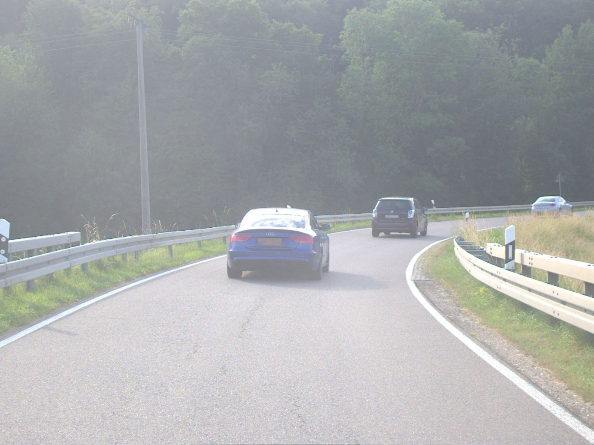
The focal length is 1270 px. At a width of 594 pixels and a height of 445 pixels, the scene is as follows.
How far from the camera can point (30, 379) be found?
11468 mm

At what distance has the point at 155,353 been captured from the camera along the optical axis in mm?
13381

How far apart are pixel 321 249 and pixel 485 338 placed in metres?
7.96

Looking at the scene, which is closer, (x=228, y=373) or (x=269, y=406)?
(x=269, y=406)

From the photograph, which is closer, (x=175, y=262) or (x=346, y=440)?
(x=346, y=440)

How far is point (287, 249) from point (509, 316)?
671 centimetres

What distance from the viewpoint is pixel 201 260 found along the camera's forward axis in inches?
1199

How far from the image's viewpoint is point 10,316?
615 inches

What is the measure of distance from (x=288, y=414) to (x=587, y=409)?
239cm

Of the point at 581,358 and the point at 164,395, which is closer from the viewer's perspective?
the point at 164,395

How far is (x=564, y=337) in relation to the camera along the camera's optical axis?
46.4ft

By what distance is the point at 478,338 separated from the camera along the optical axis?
50.9 feet

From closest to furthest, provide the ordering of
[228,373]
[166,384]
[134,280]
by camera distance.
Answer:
[166,384] → [228,373] → [134,280]

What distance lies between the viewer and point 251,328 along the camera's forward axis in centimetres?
1591

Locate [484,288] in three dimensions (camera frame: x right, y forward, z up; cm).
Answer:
(322, 2191, -113)

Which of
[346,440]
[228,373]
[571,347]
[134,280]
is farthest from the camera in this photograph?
[134,280]

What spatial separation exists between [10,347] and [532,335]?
19.8ft

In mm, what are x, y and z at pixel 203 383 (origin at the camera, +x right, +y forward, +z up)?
(-826, 11245, -1418)

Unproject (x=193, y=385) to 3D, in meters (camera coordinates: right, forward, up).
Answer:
(-0.91, 11.19, -1.42)

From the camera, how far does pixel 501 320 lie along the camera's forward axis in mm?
16922

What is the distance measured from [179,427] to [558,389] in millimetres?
3840

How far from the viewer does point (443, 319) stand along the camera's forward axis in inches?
697

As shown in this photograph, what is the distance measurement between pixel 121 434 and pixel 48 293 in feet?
34.3
